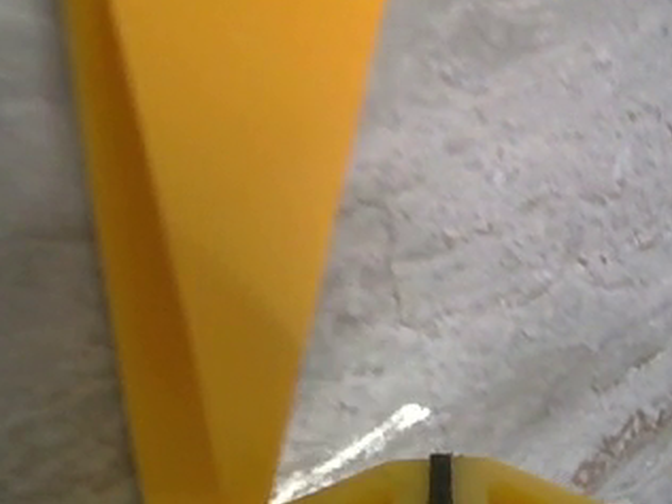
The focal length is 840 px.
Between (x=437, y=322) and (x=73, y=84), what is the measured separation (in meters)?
0.06

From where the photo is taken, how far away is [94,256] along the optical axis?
0.273ft

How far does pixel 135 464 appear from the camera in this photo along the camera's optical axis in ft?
0.31

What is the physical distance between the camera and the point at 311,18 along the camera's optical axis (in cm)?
8.8

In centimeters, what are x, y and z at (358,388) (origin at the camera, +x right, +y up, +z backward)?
(0.3, -1.8, -11.4)

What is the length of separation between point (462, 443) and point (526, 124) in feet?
0.17

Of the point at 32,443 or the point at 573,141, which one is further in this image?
the point at 573,141

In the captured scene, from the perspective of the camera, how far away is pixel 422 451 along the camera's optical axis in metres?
0.13

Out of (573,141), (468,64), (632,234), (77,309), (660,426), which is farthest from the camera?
(660,426)

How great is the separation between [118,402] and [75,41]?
0.123 ft

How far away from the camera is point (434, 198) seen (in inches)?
4.44

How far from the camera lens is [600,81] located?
0.428 ft

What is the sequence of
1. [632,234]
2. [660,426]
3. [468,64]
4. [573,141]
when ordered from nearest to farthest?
[468,64] → [573,141] → [632,234] → [660,426]

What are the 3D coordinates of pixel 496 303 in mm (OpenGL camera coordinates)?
(25, -8, -129)

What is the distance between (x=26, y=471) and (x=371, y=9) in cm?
6.0

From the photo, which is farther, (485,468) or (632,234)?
(632,234)

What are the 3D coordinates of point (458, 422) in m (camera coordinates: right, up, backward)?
(0.019, -0.027, -0.132)

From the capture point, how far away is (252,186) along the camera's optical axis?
9.0cm

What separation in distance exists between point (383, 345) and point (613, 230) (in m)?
0.06

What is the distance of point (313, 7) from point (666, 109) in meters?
0.09

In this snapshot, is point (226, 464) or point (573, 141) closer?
point (226, 464)

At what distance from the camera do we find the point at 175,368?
0.09m

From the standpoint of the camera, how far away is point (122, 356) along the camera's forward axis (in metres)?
0.09
